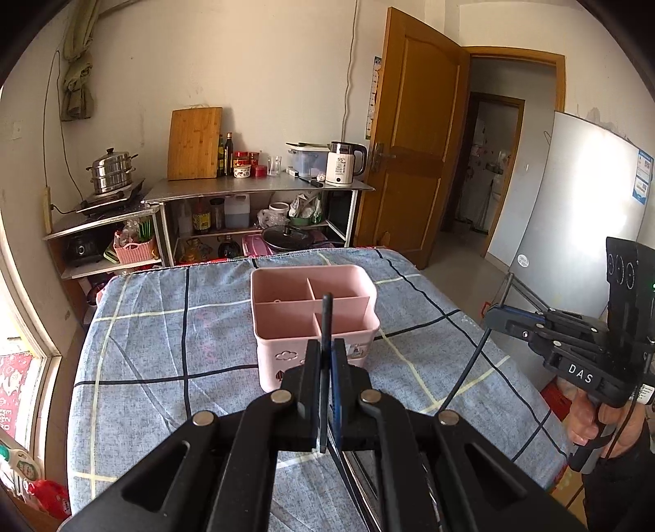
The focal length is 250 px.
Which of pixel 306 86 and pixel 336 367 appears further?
pixel 306 86

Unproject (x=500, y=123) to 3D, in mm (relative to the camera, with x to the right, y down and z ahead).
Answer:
(2295, -2042, 2161)

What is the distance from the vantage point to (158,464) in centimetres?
4.4

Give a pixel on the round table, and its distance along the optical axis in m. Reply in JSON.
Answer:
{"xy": [163, 327], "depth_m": 0.370}

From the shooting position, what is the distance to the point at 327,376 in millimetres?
114

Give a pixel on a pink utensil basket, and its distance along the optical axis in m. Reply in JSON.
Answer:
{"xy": [312, 303], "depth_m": 0.298}

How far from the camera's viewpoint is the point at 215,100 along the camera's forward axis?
3.533 ft

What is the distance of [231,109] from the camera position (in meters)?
1.151

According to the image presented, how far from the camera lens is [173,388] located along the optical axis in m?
0.281

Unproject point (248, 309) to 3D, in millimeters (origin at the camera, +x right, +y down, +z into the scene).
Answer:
(-133, 51, 432)

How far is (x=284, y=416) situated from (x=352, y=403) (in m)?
0.023

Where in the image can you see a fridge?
[573, 204]

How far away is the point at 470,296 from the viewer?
184.6 cm

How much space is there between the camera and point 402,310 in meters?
0.480

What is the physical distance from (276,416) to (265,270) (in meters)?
0.251

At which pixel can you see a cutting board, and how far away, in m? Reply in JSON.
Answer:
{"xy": [194, 143], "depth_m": 1.133}

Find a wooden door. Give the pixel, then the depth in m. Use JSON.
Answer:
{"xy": [414, 135], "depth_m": 1.317}

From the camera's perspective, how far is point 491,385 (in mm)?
335

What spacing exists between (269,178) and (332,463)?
4.479 feet

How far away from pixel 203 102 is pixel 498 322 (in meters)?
1.620

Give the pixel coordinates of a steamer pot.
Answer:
(112,170)

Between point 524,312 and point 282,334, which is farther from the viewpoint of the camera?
point 282,334
